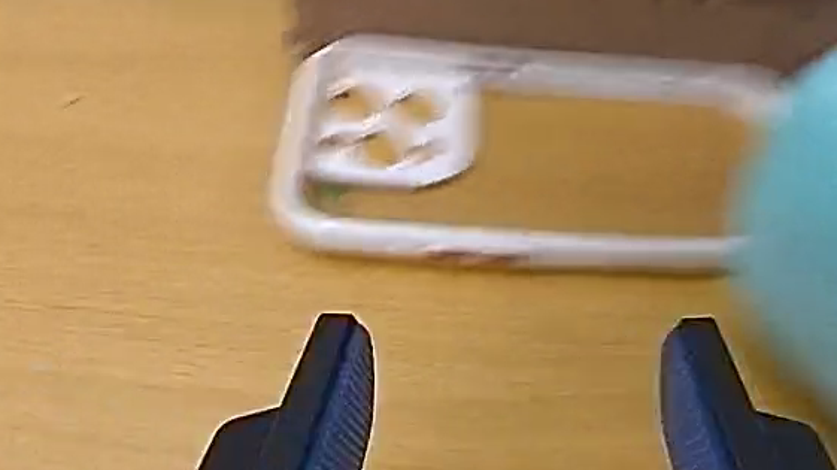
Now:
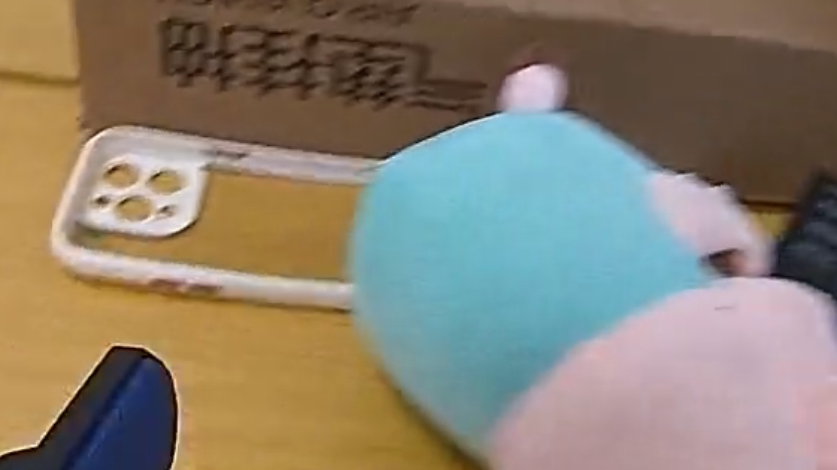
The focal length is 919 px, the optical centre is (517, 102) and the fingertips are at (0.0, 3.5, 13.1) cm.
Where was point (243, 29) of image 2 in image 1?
out of view
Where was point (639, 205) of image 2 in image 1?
out of view
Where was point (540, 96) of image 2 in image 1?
out of view
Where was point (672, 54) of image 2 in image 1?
out of view
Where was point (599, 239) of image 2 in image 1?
out of view
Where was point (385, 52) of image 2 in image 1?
out of view
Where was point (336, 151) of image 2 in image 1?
[646, 56]
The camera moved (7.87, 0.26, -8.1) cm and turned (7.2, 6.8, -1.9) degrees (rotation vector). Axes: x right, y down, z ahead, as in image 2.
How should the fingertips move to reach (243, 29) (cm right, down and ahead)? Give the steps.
In image 1: out of view, so can't triangulate
Depth by eye ≈ 33.8 cm
Right of the camera ≈ -10.4 cm
Down from the camera ≈ -2.8 cm
From the fingertips = (right, down, depth) − fingertips = (-10.4, -2.8, 33.8) − (0.0, 3.5, 13.1) = (-10.4, -6.3, 20.7) cm
Would the fingertips close on that exact spot? no
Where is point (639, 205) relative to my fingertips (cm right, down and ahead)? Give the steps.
In image 1: out of view, so can't triangulate
Depth by eye ≈ 25.1 cm
Right of the camera = (x − centre x) × depth / focal length = (639 − 517) × 25.1 / 919 = 3.3 cm
Down from the camera = (y − centre y) × depth / focal length = (205 − 102) × 25.1 / 919 = 2.8 cm
From the fingertips = (right, down, depth) − fingertips = (3.3, 2.8, 25.1) − (0.0, 3.5, 13.1) = (3.3, -0.7, 12.0) cm
Would the fingertips close on that exact spot? no
